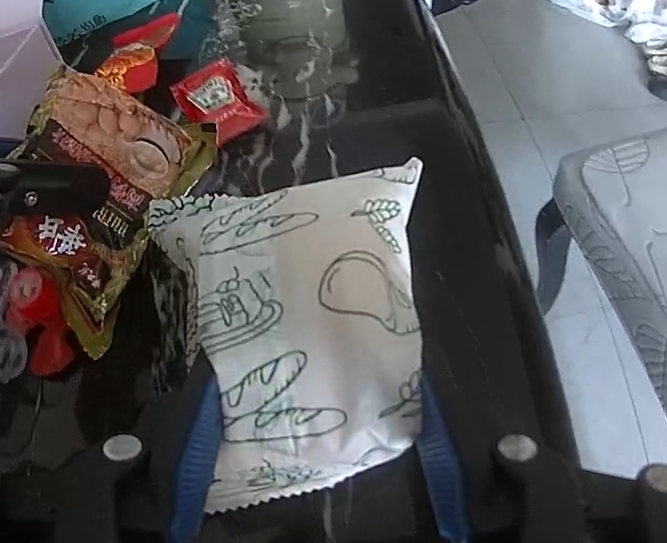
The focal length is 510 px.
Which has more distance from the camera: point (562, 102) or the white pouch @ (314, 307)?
point (562, 102)
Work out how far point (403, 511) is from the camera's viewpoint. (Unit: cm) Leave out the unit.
14.1
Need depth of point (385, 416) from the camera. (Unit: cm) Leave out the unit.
10.5
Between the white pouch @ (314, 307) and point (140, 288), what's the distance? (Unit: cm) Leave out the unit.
11.7
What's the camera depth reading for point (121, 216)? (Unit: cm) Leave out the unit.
16.9
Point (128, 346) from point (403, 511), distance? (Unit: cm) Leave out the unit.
11.8
